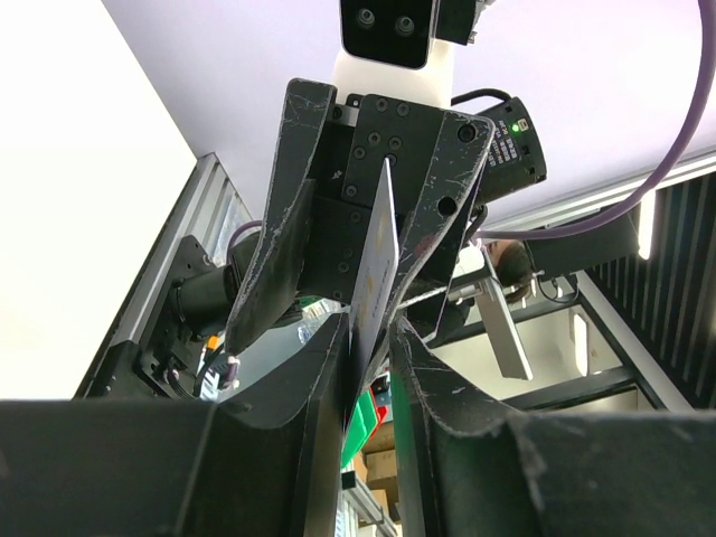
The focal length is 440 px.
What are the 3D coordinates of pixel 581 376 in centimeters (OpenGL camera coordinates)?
(212.7, -104.9, -424.5)

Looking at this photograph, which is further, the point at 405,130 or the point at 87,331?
the point at 87,331

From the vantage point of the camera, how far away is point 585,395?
4.012 meters

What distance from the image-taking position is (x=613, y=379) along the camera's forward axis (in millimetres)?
4025

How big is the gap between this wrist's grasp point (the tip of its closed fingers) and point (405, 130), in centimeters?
9.7

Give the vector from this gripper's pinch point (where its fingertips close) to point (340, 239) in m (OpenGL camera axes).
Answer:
(-0.012, 0.033, -0.062)

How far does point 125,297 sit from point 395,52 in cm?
31.0

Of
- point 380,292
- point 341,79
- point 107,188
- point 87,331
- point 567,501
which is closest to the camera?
point 567,501

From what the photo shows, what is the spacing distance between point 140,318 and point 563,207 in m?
0.686

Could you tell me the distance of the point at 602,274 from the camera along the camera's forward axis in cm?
426.0

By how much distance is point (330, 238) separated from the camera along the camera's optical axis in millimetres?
212

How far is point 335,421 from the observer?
3.66 inches

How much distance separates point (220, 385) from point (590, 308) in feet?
14.847

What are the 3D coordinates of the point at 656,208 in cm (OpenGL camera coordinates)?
(221.3, 45.8, -327.3)

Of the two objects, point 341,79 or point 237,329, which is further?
point 341,79

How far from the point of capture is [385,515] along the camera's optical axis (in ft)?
2.773

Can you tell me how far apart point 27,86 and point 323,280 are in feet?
1.016

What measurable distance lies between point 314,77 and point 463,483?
25.85 inches

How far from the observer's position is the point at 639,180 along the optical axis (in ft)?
2.516

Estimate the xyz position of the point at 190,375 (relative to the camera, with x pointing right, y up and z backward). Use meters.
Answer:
(-0.166, -0.102, -0.419)

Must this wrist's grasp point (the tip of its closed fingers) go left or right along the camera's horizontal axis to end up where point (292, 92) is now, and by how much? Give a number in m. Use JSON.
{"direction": "left", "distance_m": 0.032}

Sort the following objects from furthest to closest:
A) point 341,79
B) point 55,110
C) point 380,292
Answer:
point 55,110 > point 341,79 > point 380,292

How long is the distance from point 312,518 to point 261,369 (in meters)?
0.549

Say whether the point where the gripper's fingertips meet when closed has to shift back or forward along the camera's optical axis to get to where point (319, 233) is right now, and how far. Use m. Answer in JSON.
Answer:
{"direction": "forward", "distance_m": 0.063}

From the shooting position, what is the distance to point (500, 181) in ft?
0.874

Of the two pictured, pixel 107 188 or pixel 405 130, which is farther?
pixel 107 188

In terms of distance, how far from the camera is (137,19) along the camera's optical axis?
55.4cm
